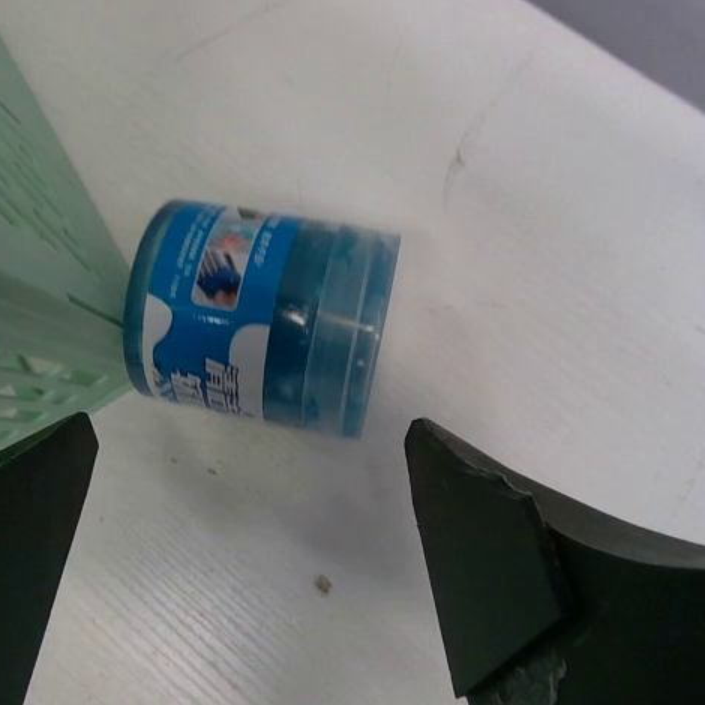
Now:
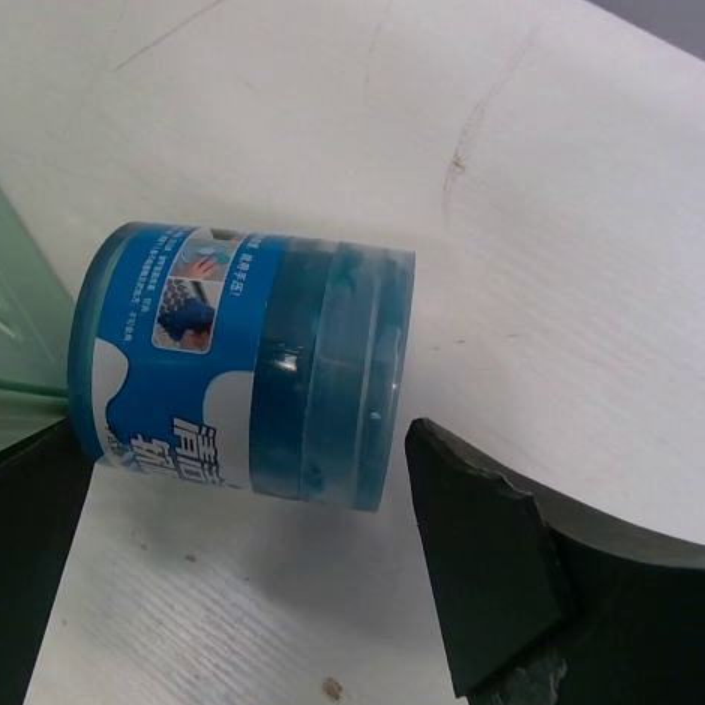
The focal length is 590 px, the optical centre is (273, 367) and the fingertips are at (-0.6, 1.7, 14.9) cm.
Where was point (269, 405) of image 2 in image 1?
[280, 352]
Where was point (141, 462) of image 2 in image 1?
[177, 393]
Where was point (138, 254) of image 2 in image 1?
[181, 227]
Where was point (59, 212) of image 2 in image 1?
[118, 180]
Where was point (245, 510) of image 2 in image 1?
[257, 434]
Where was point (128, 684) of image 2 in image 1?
[152, 572]
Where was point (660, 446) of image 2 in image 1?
[606, 403]
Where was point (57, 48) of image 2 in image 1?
[124, 42]
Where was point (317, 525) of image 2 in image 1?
[314, 448]
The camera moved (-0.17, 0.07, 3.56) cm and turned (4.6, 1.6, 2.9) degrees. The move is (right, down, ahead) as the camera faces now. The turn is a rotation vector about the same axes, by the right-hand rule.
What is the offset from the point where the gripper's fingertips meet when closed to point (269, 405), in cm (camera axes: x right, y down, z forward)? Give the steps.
Match in image 1: (280, 352)
Lens distortion: small
Without the rotation = (280, 352) rotated by (-4.6, -1.6, -2.9) degrees = (264, 399)
Shift in y = 399 - 405 = -6 px, too small to triangulate
Depth by eye ~ 11.5 cm
Right of the camera = (x - centre x) * depth / focal length = (269 - 273) * 11.5 / 590 = -0.1 cm
Down from the camera = (y - centre y) * depth / focal length = (405 - 367) * 11.5 / 590 = 0.7 cm
From the fingertips = (right, down, depth) - fingertips = (-0.1, 0.7, 11.5) - (-0.6, 1.7, 14.9) = (0.5, -1.0, -3.4) cm
Would closing now pinch that exact spot? no
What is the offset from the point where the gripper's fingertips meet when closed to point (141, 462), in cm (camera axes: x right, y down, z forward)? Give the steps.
Match in image 1: (177, 393)
Lens distortion: small
Without the rotation = (177, 393) rotated by (-4.6, -1.6, -2.9) degrees = (162, 446)
Shift in x = 162 - 141 = 21 px
Pixels from centre = 162 - 273 = -111 px
Depth = (focal length * move right - pixels from centre * move ahead) / shift = (590 * (-0.17) - (-111) * 3.56) / 21 = (-100.3 - (-395.16)) / 21 = 294.86 / 21 = 14.0 cm
Right of the camera = (x - centre x) * depth / focal length = (141 - 273) * 14.0 / 590 = -3.1 cm
Down from the camera = (y - centre y) * depth / focal length = (462 - 367) * 14.0 / 590 = 2.3 cm
From the fingertips = (right, down, depth) - fingertips = (-3.1, 2.3, 14.0) - (-0.6, 1.7, 14.9) = (-2.5, 0.6, -0.9) cm
Would closing now pinch that exact spot? maybe
